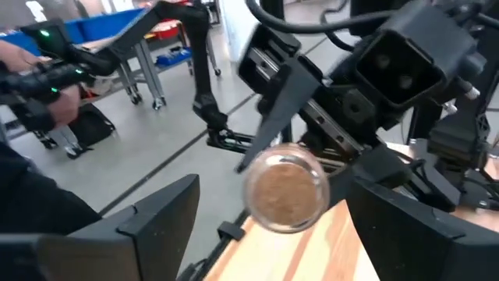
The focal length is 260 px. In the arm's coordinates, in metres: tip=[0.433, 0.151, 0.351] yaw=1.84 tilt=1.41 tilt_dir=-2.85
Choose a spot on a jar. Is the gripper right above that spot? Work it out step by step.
Jar: at (284, 191)
Going straight down, the gripper lands at: (274, 184)
Error right in the picture ~ 0.005 m
Error up in the picture ~ -0.002 m
Picture right, in the arm's axes = (cos(yaw), sin(yaw)) = (cos(1.84), sin(1.84)) = (-0.266, 0.964)
Picture up, in the arm's axes = (-sin(yaw), cos(yaw)) = (-0.964, -0.266)
Move = error right * picture right + error up * picture up = 0.005 * (-0.266, 0.964) + (-0.002) * (-0.964, -0.266) = (0.001, 0.005) m
Goal = tip + move = (0.433, 0.151) + (0.001, 0.005) = (0.434, 0.156) m
Distance to move = sqrt(0.001**2 + 0.005**2) = 0.005 m
Lined up (within 0.02 m)? 0.005 < 0.02, so yes
